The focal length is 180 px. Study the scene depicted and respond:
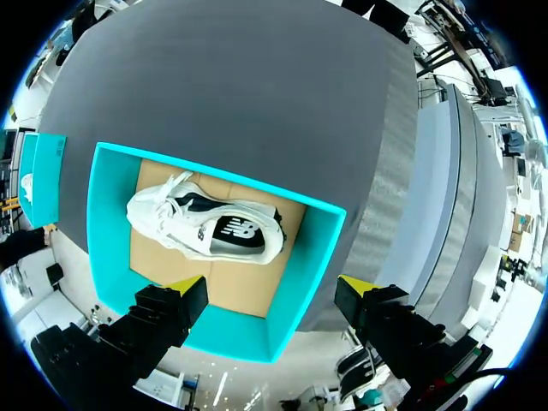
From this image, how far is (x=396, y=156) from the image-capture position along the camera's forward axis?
1.137 feet

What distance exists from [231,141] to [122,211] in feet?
0.863

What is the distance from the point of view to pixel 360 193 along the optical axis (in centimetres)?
34.9

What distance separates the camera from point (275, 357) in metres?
0.242

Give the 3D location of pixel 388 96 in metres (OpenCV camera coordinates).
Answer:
(0.291, -0.286, 0.319)

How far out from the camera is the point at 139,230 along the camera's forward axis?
0.839ft

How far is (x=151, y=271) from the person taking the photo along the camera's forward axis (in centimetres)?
33.2

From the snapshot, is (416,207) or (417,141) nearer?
(417,141)

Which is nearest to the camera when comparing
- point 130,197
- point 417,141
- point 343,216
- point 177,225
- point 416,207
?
point 343,216

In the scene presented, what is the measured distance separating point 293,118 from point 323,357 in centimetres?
214.9

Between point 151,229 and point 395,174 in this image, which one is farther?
point 395,174

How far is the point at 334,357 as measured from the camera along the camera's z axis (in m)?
1.443

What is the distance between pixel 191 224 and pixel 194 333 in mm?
217

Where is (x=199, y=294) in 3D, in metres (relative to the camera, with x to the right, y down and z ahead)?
(-0.046, 0.053, 0.098)

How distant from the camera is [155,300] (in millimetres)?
64

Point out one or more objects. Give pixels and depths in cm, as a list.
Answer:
- white shoe (205, 230): 21.8 cm

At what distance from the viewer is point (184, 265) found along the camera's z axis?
1.104 feet

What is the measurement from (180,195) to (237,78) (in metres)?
0.257
